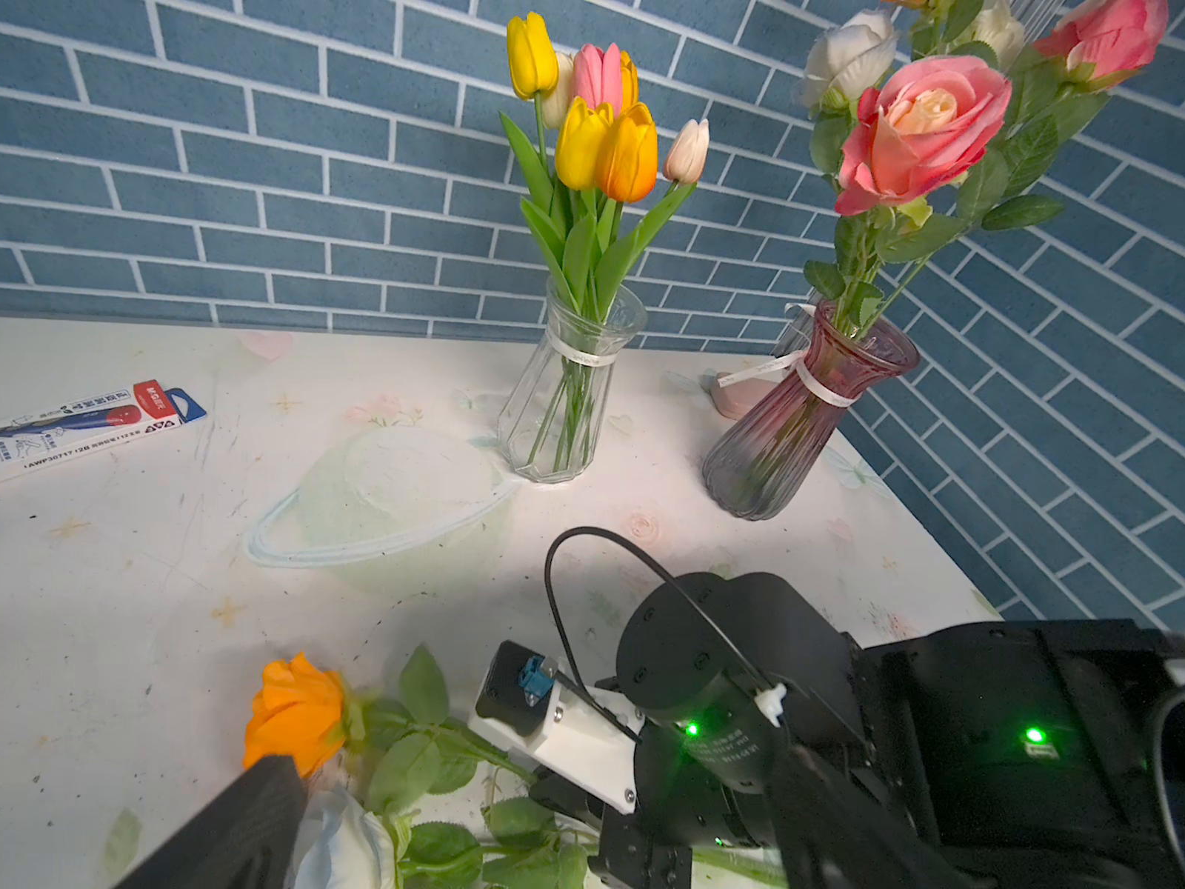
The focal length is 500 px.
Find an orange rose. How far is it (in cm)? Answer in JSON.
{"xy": [296, 716], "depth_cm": 28.1}
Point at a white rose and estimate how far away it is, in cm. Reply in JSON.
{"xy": [337, 843], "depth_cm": 26.3}
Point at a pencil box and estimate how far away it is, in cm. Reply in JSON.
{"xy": [29, 443], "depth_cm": 39.0}
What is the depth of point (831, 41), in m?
0.39
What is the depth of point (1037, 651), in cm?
16.7
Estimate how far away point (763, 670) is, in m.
0.16
